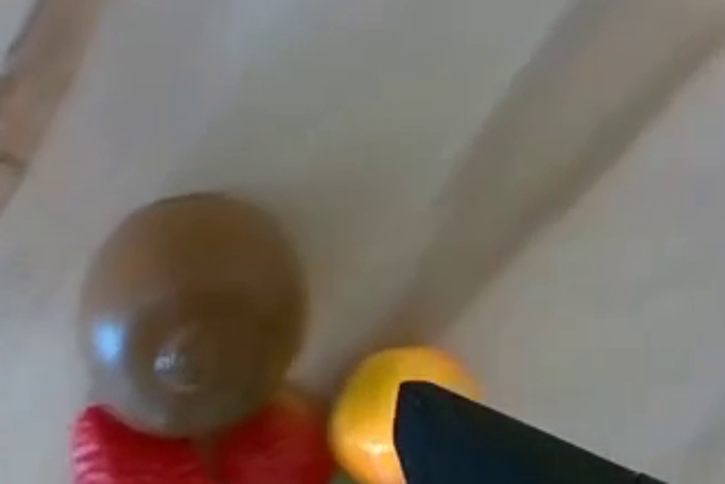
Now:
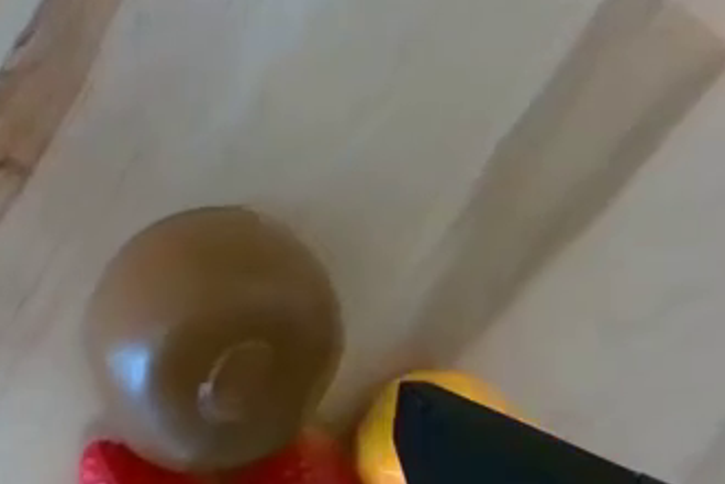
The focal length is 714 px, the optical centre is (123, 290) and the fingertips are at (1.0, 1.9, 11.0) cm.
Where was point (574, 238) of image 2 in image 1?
[558, 218]
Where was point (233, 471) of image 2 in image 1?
[207, 437]
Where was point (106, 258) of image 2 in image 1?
[98, 241]
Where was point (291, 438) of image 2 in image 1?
[262, 408]
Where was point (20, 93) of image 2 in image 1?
[14, 96]
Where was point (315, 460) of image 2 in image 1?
[288, 430]
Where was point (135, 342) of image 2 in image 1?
[110, 322]
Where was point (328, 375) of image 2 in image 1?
[296, 352]
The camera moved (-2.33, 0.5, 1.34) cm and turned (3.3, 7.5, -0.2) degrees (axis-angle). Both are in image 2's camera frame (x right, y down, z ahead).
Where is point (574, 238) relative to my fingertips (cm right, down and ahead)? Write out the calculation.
Same point in image 1: (558, 218)
Lens distortion: small
Without the rotation = (558, 218) rotated by (-3.3, -7.5, 0.2) degrees = (437, 264)
Disparity in x = 437 - 574 = -137 px
Pixels from centre = 437 - 123 = 314 px
Depth = (focal length · move right - pixels from centre · move ahead) / disparity = (714 · (-2.33) - 314 · 1.34) / (-137) = (-1663.62 - 420.76) / (-137) = -2084.38 / (-137) = 15.2 cm
Right of the camera = (x - centre x) · depth / focal length = (574 - 123) · 15.2 / 714 = 9.6 cm
Down from the camera = (y - centre y) · depth / focal length = (238 - 290) · 15.2 / 714 = -1.1 cm
Offset = (right, down, depth) - fingertips = (9.6, -1.1, 15.2) - (1.0, 1.9, 11.0) = (8.6, -3.0, 4.2) cm
Between the fingers? no
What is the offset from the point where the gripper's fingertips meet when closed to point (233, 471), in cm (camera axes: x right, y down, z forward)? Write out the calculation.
Same point in image 1: (207, 437)
Lens distortion: small
Without the rotation = (207, 437) rotated by (-3.3, -7.5, 0.2) degrees = (113, 479)
Disparity in x = 113 - 233 = -120 px
Pixels from centre = 113 - 123 = -10 px
Depth = (focal length · move right - pixels from centre · move ahead) / disparity = (714 · (-2.33) - (-10) · 1.34) / (-120) = (-1663.62 - (-13.4)) / (-120) = -1650.22 / (-120) = 13.8 cm
Right of the camera = (x - centre x) · depth / focal length = (233 - 123) · 13.8 / 714 = 2.1 cm
Down from the camera = (y - centre y) · depth / focal length = (471 - 290) · 13.8 / 714 = 3.5 cm
Offset = (right, down, depth) - fingertips = (2.1, 3.5, 13.8) - (1.0, 1.9, 11.0) = (1.1, 1.6, 2.8) cm
Between the fingers? no
